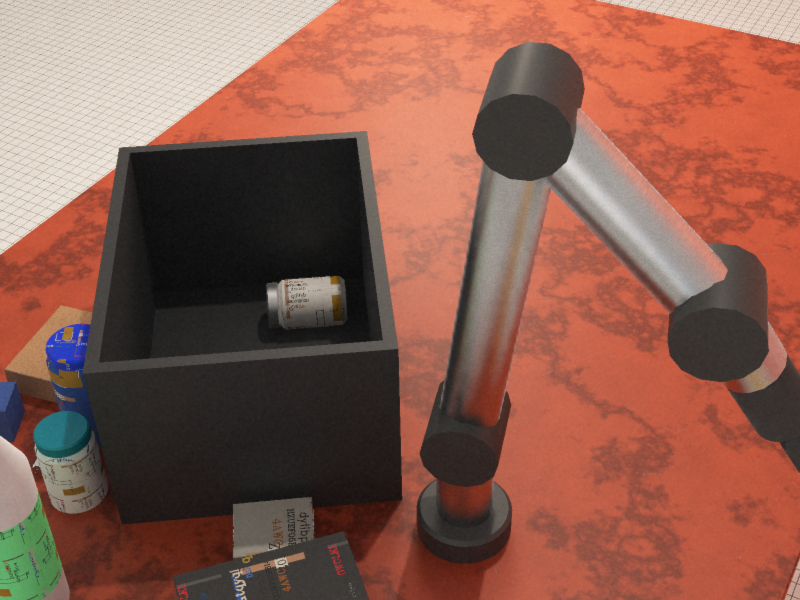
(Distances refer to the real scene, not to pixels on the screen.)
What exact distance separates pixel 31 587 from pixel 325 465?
1.016 feet

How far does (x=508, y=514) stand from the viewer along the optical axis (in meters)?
1.210

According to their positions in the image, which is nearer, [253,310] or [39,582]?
[39,582]

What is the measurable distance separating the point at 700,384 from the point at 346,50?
964 millimetres

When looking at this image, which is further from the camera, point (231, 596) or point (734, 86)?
point (734, 86)

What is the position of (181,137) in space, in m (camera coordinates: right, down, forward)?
(-0.343, -0.255, 1.850)

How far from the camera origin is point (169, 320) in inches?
59.22

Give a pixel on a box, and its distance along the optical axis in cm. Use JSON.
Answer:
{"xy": [271, 525], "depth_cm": 121.1}

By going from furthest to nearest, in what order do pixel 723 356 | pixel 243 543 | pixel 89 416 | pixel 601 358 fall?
pixel 601 358, pixel 89 416, pixel 243 543, pixel 723 356

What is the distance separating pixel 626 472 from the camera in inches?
51.03

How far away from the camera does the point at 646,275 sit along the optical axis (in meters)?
0.911

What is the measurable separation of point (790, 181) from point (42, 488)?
1.124 m

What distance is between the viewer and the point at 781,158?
177.3 cm

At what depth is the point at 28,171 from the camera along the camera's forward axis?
3.334 metres

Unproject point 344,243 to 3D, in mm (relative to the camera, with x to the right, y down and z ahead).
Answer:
(-72, -73, 1526)

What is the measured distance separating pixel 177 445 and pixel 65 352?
176 mm

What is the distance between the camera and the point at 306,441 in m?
1.199

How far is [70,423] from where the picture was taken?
1.226 m
